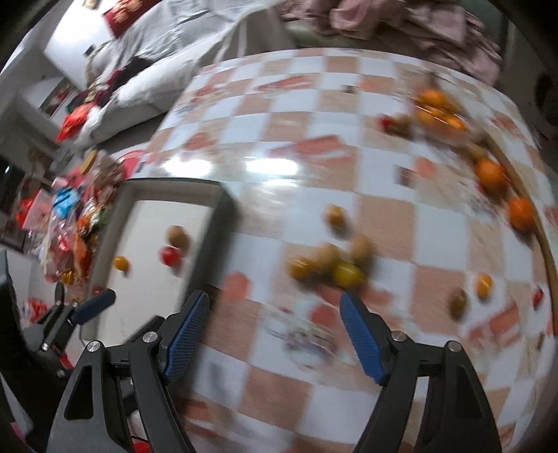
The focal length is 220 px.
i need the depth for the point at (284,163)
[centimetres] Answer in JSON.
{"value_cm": 24}
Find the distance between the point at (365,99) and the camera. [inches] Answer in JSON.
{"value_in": 10}
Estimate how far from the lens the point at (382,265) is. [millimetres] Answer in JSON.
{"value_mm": 178}
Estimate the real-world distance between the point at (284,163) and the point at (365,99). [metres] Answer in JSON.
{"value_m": 0.17}
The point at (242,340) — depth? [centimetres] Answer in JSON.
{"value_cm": 19}
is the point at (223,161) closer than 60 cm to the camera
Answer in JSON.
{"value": true}
